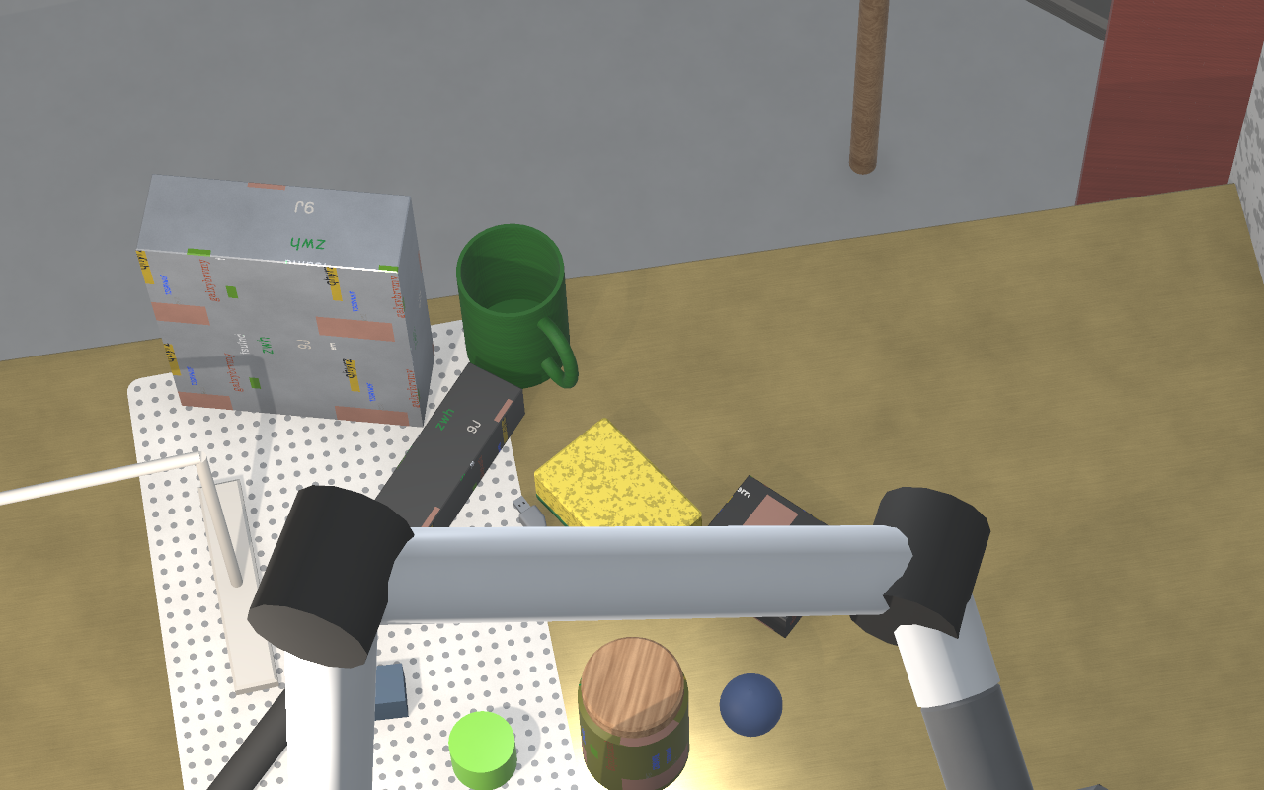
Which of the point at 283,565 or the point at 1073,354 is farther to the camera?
the point at 1073,354

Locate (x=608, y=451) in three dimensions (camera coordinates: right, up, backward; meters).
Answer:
(-0.016, -0.040, -2.347)

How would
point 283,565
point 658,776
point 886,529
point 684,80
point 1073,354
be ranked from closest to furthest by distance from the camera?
point 283,565 < point 886,529 < point 658,776 < point 1073,354 < point 684,80

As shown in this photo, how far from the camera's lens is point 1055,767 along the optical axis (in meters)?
2.27

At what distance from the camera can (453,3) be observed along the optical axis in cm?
350.8

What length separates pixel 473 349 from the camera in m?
2.39

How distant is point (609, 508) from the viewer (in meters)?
2.33

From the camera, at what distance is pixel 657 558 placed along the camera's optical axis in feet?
5.54

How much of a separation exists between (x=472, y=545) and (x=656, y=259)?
5.683ft

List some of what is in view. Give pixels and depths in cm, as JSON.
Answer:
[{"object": "sponge", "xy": [610, 485], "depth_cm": 233.4}, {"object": "mug", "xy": [515, 285], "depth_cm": 242.7}]

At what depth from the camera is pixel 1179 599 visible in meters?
2.32

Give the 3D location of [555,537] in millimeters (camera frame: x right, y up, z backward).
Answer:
(-38, -71, -1668)

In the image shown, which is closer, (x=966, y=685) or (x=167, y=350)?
(x=966, y=685)

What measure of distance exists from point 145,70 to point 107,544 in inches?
47.47

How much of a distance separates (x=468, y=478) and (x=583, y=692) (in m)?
0.23

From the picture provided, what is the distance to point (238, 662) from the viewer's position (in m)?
2.30

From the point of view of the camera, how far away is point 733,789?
89.17 inches

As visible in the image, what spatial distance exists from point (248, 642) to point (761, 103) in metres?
1.29
